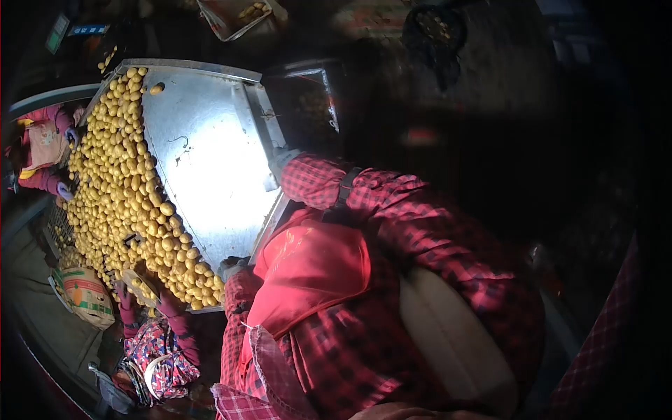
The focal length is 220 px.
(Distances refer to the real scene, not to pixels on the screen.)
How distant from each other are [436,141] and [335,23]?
93.3cm

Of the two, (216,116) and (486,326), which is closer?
(486,326)

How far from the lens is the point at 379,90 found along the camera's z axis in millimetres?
1071

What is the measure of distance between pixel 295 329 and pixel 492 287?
0.161m

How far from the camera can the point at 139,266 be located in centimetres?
66.0

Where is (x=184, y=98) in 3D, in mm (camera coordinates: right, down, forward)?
(-405, -317, 472)

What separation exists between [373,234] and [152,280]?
0.903 m

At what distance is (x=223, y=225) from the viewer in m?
0.630

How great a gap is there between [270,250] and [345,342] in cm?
36.5

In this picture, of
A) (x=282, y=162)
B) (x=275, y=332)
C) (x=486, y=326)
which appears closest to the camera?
(x=486, y=326)

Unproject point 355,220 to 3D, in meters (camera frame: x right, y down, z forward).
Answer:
(0.053, 0.021, 0.359)

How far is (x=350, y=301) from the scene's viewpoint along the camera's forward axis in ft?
0.543

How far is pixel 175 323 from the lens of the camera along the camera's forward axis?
638 mm

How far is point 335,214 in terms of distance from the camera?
397 mm

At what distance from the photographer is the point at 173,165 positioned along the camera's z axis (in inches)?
21.41

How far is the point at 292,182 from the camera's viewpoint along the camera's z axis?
42.7 cm

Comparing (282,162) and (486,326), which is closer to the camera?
(486,326)

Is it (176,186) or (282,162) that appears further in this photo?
(176,186)

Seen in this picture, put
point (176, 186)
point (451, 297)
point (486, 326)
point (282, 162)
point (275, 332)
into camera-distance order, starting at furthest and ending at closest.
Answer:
point (176, 186) > point (282, 162) > point (275, 332) > point (451, 297) > point (486, 326)

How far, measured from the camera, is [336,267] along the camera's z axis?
0.722 feet

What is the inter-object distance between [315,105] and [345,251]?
904 millimetres

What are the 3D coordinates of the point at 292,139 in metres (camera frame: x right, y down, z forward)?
(-0.154, -0.333, 1.003)

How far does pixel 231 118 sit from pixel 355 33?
0.943 metres
